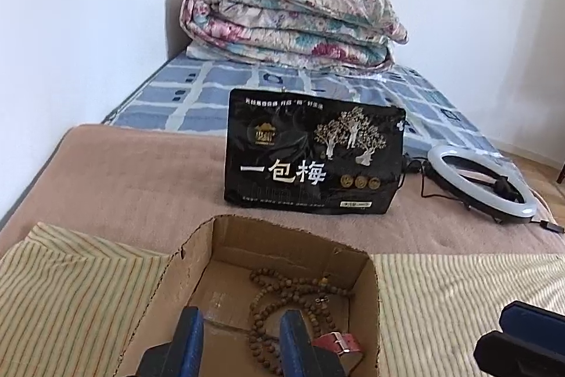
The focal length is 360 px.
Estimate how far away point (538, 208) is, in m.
0.56
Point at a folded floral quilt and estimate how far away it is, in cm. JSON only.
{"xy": [290, 21], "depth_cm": 99.5}
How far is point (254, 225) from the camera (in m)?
0.35
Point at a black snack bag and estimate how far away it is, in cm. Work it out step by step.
Pixel: (313, 152)
Edge pixels: (308, 212), (321, 97)
Span in the image = √((321 - 308)² + (212 - 97)²) = 116 px
True span ≈ 15.0 cm
Distance = focal length · true span / span in the image = 360 · 15.0 / 116 = 46.6 cm
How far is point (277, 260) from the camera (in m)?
0.36
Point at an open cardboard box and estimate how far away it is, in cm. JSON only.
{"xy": [371, 291], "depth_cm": 30.3}
